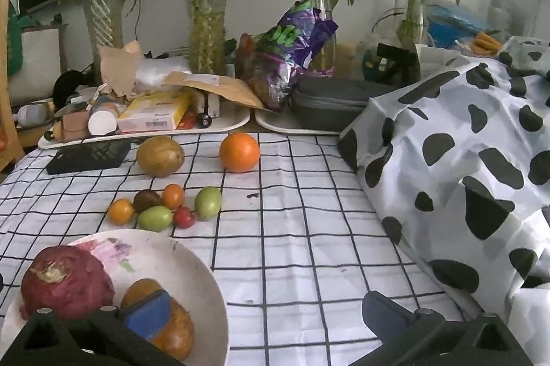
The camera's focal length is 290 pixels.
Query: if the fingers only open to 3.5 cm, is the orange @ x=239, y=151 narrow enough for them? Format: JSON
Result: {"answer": false}
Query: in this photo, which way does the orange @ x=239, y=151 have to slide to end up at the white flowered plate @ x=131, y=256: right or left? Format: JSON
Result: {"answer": "left"}
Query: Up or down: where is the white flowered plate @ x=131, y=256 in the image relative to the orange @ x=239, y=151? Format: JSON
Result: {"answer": "down"}
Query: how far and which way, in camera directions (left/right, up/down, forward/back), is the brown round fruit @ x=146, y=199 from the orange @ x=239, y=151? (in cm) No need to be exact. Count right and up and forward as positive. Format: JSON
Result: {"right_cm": -10, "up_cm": -6, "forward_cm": -6}
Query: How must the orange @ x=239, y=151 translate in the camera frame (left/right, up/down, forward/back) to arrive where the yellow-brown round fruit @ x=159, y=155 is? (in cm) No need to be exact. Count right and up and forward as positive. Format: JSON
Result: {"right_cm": -10, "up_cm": 0, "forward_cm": -1}
